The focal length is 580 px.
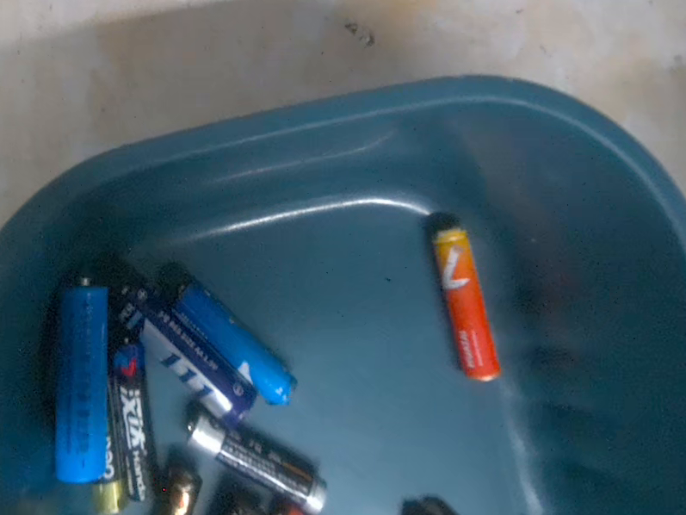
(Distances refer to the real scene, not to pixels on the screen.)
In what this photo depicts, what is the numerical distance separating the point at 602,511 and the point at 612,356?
0.044 metres

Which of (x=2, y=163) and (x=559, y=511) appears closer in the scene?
(x=2, y=163)

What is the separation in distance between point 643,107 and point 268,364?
152 millimetres

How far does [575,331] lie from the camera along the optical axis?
0.188 metres

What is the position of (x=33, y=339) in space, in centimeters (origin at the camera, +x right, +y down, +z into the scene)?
(-8.0, 2.1, 13.7)

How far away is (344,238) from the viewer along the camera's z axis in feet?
0.631

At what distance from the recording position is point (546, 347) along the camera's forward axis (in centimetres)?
19.8

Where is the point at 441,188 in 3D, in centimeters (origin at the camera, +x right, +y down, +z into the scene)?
(2.8, -2.1, 19.3)

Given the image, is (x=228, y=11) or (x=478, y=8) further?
(x=478, y=8)

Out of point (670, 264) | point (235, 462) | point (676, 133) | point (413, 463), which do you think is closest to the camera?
point (670, 264)

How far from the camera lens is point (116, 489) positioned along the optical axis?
0.163 meters

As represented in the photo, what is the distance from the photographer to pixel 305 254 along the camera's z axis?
0.189 m

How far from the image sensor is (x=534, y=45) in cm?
21.6

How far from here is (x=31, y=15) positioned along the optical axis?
0.547 ft

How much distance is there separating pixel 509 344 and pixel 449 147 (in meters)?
0.071

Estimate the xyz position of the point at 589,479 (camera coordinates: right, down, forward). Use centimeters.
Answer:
(6.5, 5.7, 19.5)

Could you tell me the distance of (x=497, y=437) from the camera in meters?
0.204

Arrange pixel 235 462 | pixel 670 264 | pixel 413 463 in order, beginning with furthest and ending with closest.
pixel 413 463 → pixel 235 462 → pixel 670 264

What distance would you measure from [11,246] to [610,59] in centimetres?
20.4

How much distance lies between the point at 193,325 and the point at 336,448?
0.057m

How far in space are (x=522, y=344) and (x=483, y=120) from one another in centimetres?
8.2

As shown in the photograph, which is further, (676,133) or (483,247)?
(676,133)

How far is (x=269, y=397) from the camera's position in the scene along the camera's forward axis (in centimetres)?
17.7
